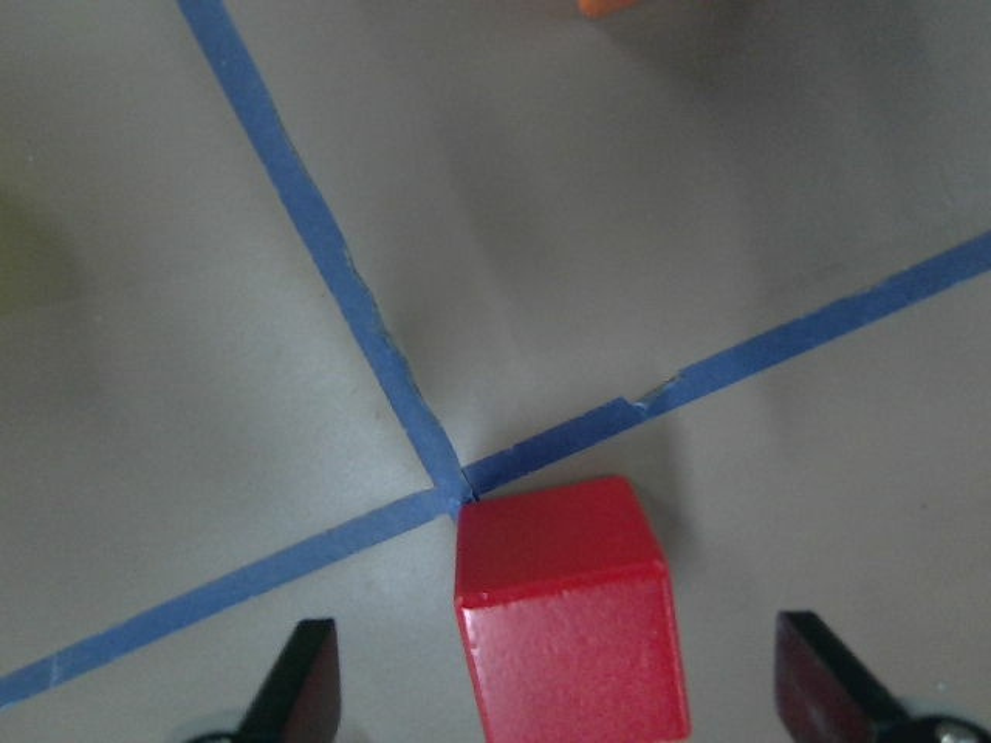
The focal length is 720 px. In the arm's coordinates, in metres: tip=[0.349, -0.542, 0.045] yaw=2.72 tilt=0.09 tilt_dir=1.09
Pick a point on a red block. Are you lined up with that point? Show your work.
Red block: at (569, 626)
Going straight down, the gripper lands at: (551, 629)
Offset right in the image: about 0.004 m
Offset up in the image: about 0.001 m
Image right, in the arm's axes = (cos(yaw), sin(yaw)) = (cos(2.72), sin(2.72)) = (-0.912, 0.409)
Image up, in the arm's axes = (-sin(yaw), cos(yaw)) = (-0.409, -0.912)
Move = offset right * image right + offset up * image up = 0.004 * (-0.912, 0.409) + 0.001 * (-0.409, -0.912) = (-0.004, 0.001) m
New position = tip + move = (0.349, -0.542) + (-0.004, 0.001) = (0.345, -0.541) m
Distance to move = sqrt((-0.004)^2 + 0.001^2) = 0.004 m
Lined up (within 0.02 m)? 0.004 < 0.02, so yes
